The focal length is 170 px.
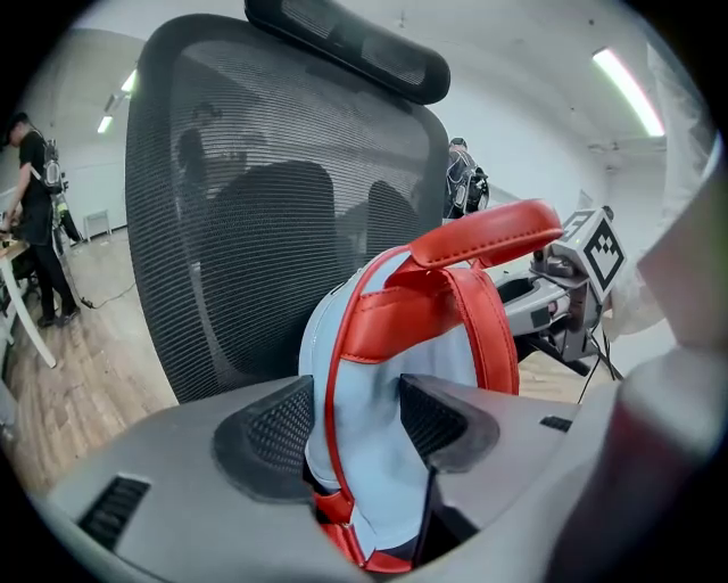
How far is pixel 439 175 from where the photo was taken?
290mm

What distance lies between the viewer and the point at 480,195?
1.17 m
